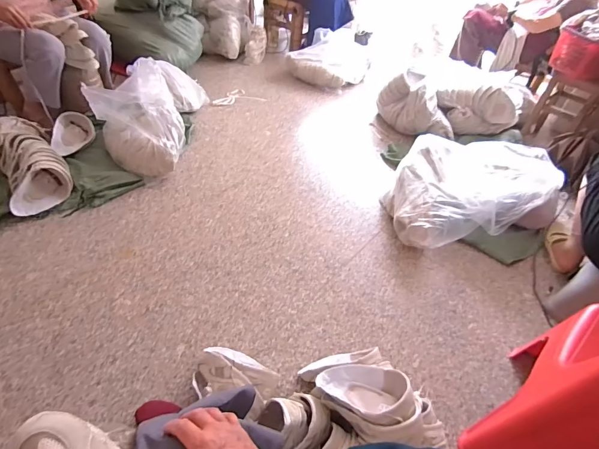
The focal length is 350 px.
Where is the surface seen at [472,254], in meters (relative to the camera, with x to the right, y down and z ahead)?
(0.640, 0.112, 1.289)

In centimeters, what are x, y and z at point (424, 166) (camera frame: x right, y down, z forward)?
(48.1, -22.4, 134.8)

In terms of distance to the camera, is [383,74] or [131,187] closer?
[131,187]

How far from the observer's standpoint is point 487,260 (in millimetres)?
1279

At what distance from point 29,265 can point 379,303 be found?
1092 mm

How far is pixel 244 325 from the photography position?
1.03 meters

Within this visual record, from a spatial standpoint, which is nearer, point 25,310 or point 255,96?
point 25,310

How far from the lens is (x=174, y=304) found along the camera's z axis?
3.473 ft

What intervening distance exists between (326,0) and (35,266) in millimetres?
2120

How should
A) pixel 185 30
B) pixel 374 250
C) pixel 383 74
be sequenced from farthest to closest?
pixel 383 74, pixel 185 30, pixel 374 250

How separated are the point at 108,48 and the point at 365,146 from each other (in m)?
1.24

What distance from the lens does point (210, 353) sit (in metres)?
0.88

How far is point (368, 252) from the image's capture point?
1.26m

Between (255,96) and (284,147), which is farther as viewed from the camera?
(255,96)

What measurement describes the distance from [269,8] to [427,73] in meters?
1.27

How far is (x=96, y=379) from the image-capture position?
89.2 centimetres

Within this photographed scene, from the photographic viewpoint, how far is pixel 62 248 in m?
1.14

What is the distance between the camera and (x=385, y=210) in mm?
1374

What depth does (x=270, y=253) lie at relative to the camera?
1.23 metres

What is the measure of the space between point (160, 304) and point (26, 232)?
1.807 feet

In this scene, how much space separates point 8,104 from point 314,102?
1430 millimetres

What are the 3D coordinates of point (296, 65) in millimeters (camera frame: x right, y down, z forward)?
(-20, -943, 2072)

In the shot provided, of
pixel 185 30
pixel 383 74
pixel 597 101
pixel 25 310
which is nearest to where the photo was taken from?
pixel 25 310
